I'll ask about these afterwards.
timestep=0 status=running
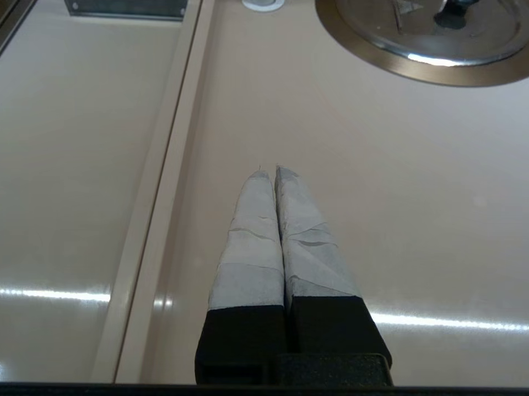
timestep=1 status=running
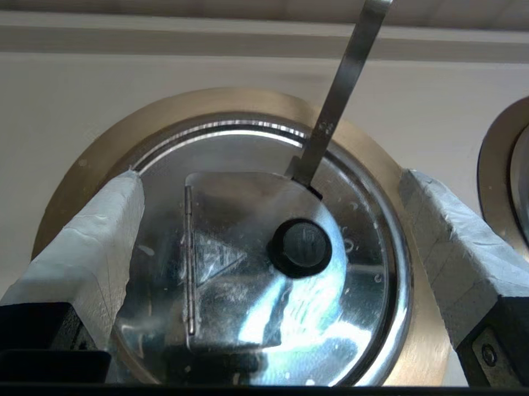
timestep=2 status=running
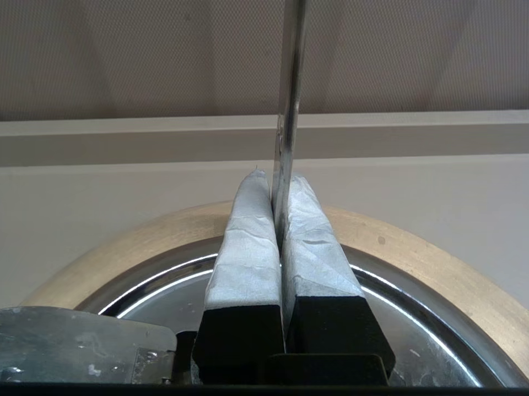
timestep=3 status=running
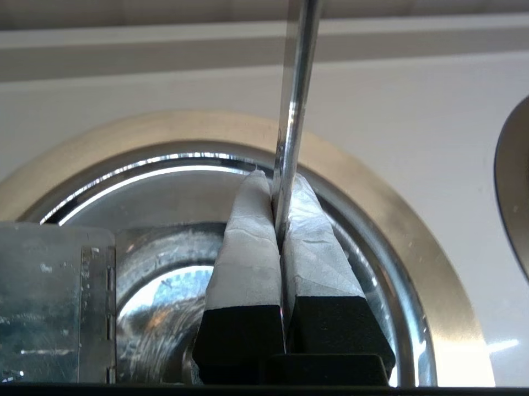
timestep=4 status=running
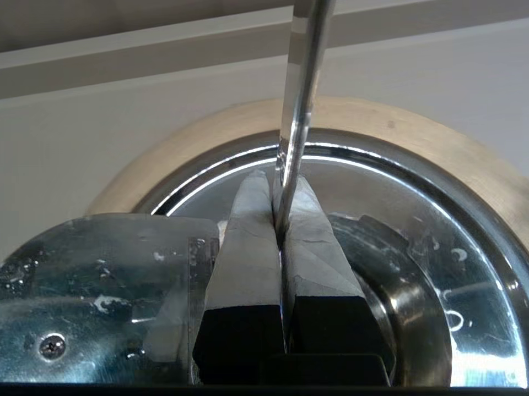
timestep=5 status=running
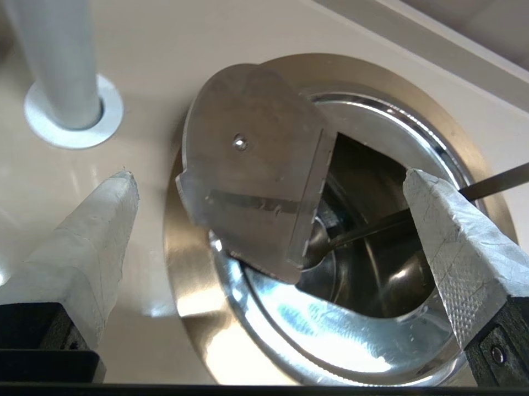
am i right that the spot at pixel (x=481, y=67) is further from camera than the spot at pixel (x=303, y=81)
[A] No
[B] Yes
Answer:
[B]
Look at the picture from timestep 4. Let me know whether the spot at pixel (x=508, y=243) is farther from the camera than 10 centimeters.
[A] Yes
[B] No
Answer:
[A]
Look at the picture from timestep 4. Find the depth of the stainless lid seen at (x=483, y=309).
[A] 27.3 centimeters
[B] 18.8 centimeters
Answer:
[B]
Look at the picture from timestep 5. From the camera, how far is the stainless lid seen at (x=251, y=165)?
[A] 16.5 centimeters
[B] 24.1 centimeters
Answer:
[B]
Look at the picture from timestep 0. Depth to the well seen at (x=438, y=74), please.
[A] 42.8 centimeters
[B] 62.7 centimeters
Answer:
[A]
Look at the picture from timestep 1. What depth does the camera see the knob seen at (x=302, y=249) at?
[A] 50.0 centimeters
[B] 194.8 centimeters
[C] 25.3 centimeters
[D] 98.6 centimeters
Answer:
[C]
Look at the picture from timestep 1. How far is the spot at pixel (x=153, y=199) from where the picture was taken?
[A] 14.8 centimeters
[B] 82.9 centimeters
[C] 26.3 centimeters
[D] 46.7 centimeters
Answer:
[C]
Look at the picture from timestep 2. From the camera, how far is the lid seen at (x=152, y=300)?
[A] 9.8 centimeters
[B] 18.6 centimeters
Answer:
[B]
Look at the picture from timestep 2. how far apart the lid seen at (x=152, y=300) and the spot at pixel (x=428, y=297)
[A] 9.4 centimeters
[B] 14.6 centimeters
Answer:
[B]
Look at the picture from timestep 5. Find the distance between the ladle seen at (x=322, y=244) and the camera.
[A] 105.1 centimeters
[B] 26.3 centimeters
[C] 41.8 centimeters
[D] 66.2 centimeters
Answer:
[B]
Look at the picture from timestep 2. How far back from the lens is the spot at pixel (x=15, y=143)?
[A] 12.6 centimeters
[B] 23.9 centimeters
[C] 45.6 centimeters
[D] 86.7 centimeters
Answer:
[B]
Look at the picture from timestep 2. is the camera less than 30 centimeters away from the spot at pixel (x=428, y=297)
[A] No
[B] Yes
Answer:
[B]
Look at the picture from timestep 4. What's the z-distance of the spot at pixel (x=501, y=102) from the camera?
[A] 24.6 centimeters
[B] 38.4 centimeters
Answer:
[A]
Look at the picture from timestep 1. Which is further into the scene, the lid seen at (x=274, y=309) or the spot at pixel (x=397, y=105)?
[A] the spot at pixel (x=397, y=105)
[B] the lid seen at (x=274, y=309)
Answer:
[A]
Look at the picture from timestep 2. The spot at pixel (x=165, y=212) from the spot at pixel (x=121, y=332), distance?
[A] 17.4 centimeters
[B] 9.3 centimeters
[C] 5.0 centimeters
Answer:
[B]
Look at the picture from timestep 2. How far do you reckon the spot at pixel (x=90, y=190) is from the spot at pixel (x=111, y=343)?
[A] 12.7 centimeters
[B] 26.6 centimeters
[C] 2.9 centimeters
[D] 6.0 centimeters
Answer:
[A]
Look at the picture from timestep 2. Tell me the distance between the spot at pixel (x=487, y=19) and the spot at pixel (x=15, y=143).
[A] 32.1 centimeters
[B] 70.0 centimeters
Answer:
[A]
